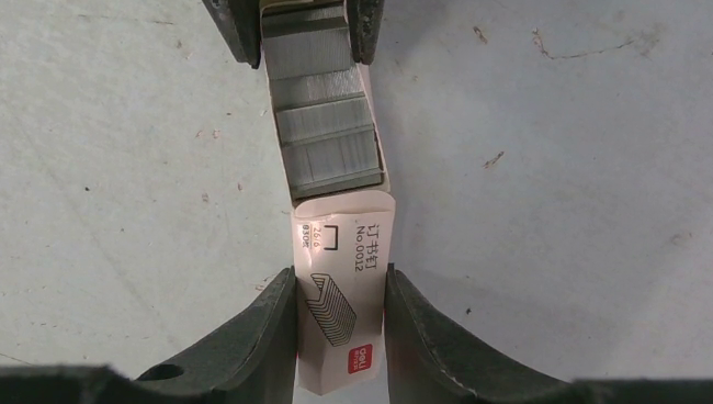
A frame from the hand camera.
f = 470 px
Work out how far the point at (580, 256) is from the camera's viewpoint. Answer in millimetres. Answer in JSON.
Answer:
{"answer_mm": 165}
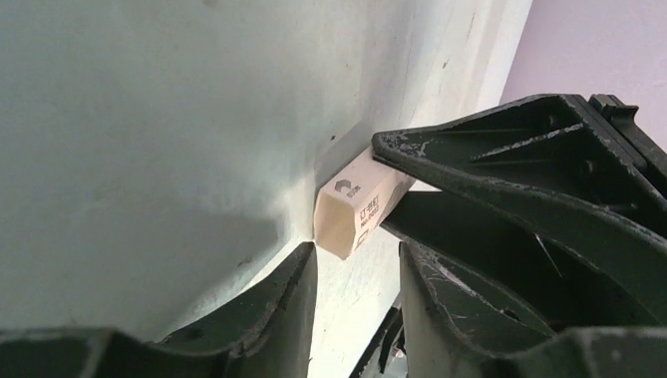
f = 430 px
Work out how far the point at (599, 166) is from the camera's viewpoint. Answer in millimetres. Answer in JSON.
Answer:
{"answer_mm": 148}
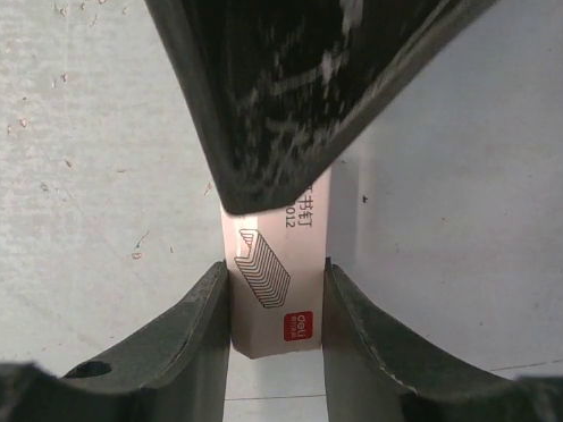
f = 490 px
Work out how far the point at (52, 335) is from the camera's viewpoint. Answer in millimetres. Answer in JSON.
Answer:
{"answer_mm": 159}
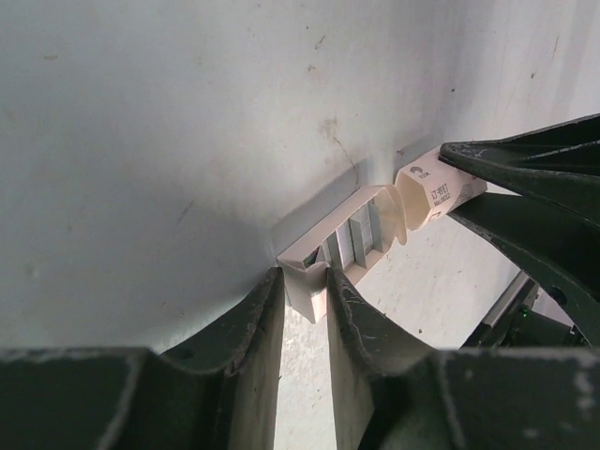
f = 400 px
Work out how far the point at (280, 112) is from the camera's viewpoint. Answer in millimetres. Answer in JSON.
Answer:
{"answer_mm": 129}
